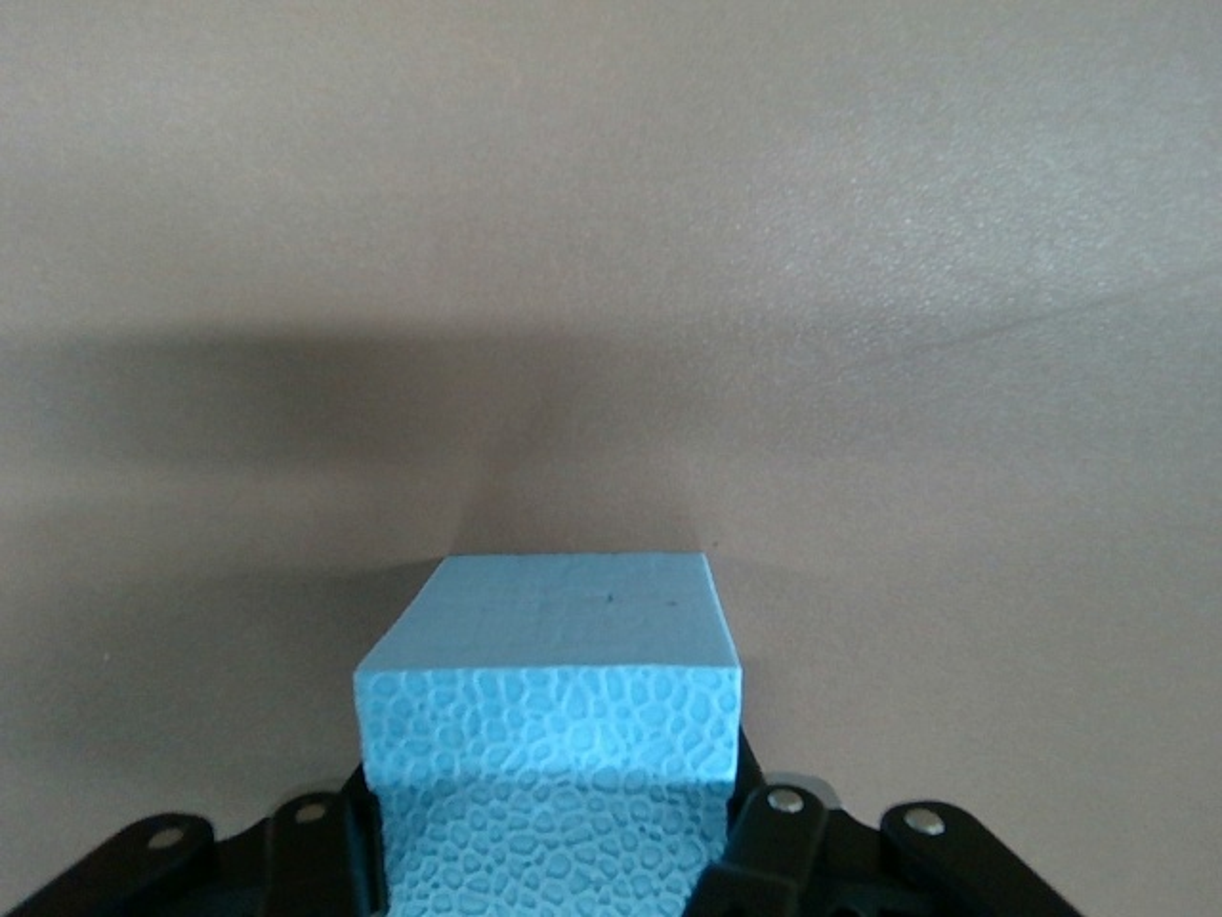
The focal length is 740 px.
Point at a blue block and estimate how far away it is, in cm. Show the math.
Position in the image: (548, 705)
Opposite edges: (362, 736), (736, 733)
Apparent span = sqrt((736 - 362)^2 + (736 - 733)^2) = 374 px
Physical span: about 5.7 cm
Depth = focal length * physical span / apparent span = 740 * 5.7 / 374 = 11.3 cm
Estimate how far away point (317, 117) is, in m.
0.151
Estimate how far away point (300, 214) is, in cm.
15.5
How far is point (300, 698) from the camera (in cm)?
17.8
